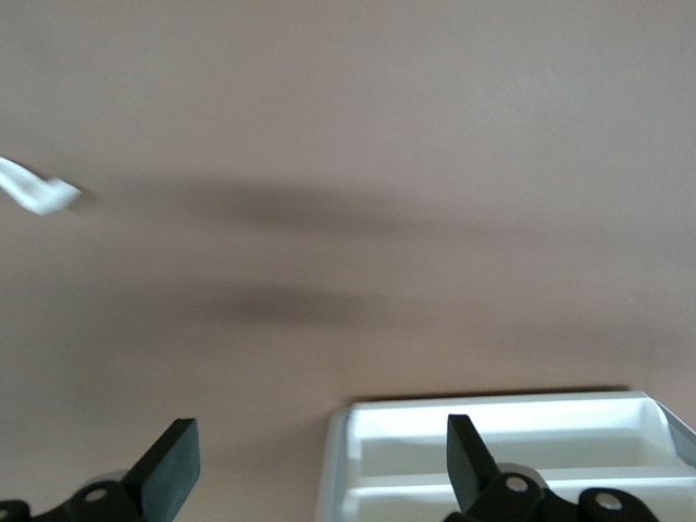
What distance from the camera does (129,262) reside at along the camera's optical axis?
13.91 inches

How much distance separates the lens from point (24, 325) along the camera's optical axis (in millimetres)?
373

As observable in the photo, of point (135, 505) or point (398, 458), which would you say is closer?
point (135, 505)

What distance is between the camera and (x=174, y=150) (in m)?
0.326

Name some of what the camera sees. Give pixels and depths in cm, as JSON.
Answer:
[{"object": "white curved strip", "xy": [38, 191], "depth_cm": 33.0}, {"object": "cabinet", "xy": [501, 446], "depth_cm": 36.8}]

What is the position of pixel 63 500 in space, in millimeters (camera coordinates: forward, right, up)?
(429, -295, -241)

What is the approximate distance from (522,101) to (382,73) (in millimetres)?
105

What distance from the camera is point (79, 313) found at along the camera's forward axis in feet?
1.209

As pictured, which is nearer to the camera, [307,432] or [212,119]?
[212,119]

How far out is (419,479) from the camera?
1.015 feet

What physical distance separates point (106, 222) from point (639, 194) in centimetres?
42.6

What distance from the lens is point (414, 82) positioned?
1.004 ft

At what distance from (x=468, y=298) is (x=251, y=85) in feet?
0.783

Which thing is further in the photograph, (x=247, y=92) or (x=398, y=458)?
(x=398, y=458)

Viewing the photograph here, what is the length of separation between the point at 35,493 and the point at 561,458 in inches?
20.27

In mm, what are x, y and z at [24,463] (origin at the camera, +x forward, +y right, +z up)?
(417, -326, -197)

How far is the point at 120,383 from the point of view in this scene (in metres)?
0.388

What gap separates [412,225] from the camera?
33.7 centimetres
